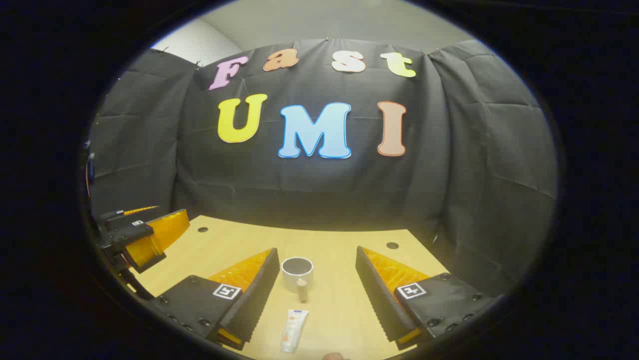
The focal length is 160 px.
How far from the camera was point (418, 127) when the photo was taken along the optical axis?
0.68 metres

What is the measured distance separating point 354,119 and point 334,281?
0.77 meters

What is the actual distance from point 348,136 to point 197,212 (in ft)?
3.47

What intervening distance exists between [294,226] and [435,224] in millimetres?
803

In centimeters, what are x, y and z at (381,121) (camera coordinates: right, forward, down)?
(30.5, 70.8, -35.8)

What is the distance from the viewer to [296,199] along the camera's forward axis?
2.617 feet

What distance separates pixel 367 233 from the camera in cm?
66.0

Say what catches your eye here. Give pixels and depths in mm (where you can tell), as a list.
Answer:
- toothpaste (293, 323)
- desk (345, 299): 303 mm
- cup (297, 271): 374 mm

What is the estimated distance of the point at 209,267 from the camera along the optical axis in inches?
13.85

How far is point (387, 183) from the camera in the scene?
2.476ft

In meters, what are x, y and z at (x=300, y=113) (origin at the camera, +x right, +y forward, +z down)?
(-0.099, 0.745, -0.411)

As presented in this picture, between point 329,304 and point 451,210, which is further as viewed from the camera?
point 451,210

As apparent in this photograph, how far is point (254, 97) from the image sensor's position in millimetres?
747

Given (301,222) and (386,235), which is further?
(301,222)

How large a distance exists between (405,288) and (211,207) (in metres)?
1.04

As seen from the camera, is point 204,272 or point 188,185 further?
point 188,185

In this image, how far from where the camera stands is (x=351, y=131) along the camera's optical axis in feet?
2.41

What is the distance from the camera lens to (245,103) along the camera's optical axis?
2.465ft
